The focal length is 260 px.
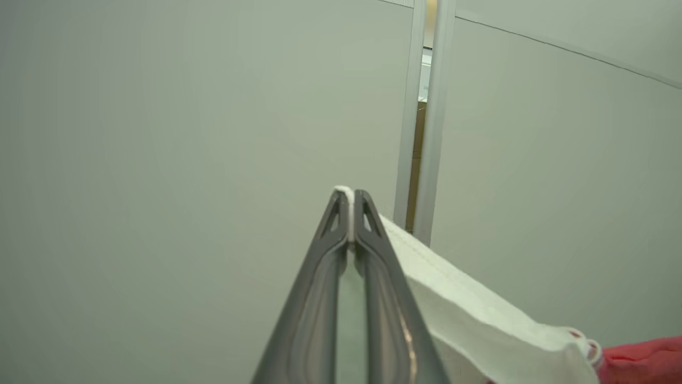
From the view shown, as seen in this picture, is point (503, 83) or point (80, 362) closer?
point (80, 362)

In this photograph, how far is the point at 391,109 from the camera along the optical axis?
1.758 feet

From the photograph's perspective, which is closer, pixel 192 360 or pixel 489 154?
pixel 192 360

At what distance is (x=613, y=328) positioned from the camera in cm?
64.4

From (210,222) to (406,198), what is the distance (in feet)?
1.27

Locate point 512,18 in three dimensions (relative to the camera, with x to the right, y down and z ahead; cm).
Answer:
(39.7, -37.9, 57.7)

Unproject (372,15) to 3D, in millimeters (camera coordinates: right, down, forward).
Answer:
(66, -341, 521)

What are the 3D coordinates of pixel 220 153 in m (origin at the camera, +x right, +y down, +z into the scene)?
(-0.217, -0.055, 0.475)

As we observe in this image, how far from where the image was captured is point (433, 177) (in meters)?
0.56

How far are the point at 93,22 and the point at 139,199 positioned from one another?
0.32 m

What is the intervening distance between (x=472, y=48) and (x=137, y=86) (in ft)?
2.19

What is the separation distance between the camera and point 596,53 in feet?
2.08

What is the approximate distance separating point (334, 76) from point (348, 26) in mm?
106

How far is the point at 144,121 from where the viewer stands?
0.45m

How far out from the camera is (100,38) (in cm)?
42.7

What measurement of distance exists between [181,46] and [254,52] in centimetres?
12.5

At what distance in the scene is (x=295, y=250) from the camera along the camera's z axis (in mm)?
508

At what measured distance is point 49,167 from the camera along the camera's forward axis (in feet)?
1.39

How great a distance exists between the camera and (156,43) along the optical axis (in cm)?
44.5

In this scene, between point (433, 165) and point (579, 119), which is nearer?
point (433, 165)

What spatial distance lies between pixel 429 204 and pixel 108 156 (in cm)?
61.0
